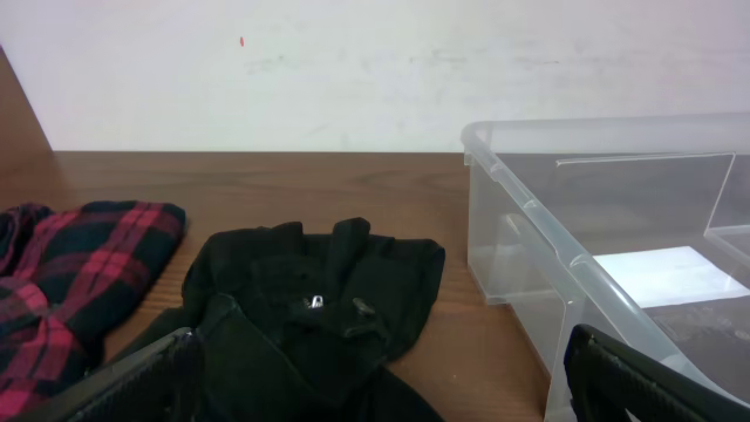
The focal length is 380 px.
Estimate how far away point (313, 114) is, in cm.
57.7
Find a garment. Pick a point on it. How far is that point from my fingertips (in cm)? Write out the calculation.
Where the fingertips would meet: pixel (374, 346), depth ≈ 9.5 cm
Garment: pixel (298, 353), depth ≈ 20.7 cm
Ahead = object depth - fingertip depth = 20.7 - 9.5 = 11.2 cm
Right of the fingertips ≈ -4.3 cm
Down from the fingertips ≈ 4.3 cm
Distance = √(ahead² + right² + down²) = √(11.2² + (-4.3)² + 4.3²) = 12.7 cm
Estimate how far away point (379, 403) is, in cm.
20.2
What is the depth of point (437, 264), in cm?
32.0
